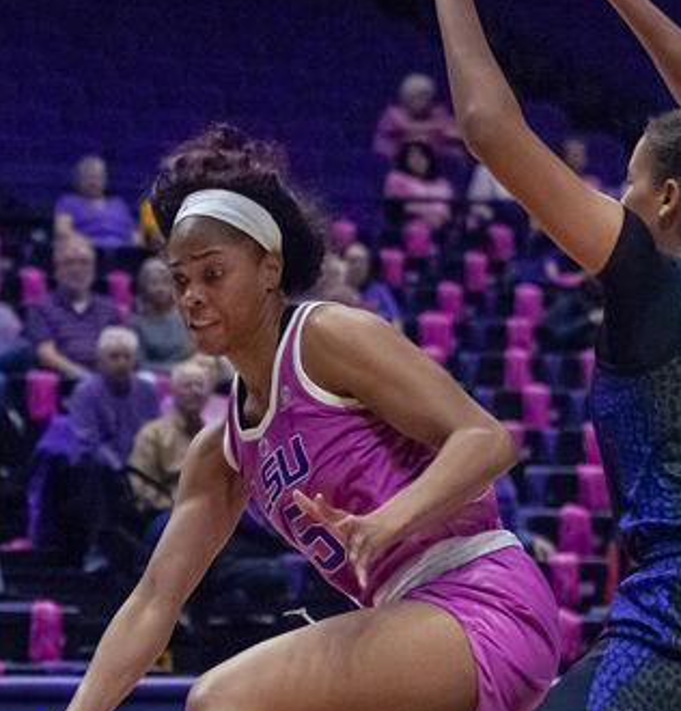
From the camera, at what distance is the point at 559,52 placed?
2358 cm

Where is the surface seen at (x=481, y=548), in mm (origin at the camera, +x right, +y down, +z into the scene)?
(263, 359, 5473)

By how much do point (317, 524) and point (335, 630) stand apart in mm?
192

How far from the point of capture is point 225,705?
5.21 metres

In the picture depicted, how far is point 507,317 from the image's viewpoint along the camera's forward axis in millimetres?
17164

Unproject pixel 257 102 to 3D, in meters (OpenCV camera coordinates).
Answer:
(-0.58, -1.79, 20.94)

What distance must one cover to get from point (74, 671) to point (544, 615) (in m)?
5.64

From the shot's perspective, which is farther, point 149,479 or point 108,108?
point 108,108

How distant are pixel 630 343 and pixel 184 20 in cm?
1722

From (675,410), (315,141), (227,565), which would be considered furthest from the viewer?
(315,141)

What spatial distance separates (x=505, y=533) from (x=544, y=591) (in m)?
0.18

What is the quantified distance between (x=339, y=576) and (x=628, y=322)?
0.82 metres

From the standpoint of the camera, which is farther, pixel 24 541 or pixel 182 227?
pixel 24 541

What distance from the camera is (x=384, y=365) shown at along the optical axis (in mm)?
5321

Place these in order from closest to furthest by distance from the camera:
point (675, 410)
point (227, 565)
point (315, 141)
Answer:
point (675, 410)
point (227, 565)
point (315, 141)

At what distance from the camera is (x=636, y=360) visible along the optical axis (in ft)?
16.9

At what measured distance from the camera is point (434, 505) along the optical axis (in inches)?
200

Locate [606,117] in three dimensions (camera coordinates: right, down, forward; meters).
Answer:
(2.09, -1.87, 23.13)

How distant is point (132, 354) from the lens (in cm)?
1335

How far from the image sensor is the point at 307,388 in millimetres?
5420

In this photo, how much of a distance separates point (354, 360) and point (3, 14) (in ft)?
54.0

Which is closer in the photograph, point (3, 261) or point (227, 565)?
point (227, 565)

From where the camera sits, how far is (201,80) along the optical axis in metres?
21.2
